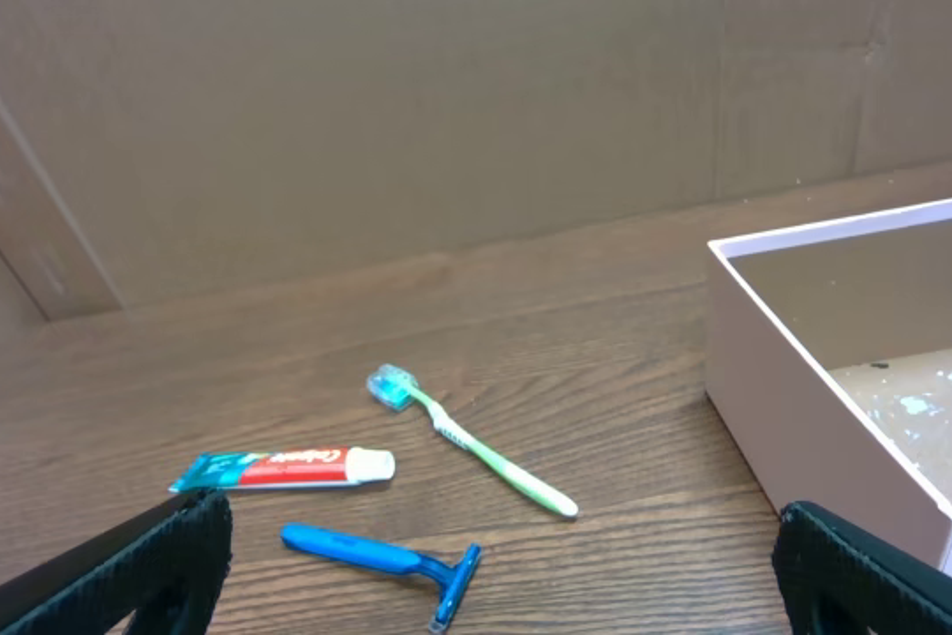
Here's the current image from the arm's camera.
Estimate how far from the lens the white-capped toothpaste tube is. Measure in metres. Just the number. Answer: 0.338
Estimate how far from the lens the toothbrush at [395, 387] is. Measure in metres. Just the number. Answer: 0.404
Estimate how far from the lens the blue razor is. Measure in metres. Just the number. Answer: 0.281
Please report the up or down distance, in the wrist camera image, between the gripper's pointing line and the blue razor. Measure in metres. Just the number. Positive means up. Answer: -0.156
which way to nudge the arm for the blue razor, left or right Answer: left
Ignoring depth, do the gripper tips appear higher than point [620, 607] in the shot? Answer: yes
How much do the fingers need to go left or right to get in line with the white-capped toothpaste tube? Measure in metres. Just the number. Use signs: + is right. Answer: -0.104
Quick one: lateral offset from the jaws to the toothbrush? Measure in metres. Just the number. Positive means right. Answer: -0.074
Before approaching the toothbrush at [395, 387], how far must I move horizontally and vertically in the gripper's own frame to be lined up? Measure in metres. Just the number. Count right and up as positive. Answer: [-0.074, -0.149]
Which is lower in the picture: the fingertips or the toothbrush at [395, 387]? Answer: the fingertips
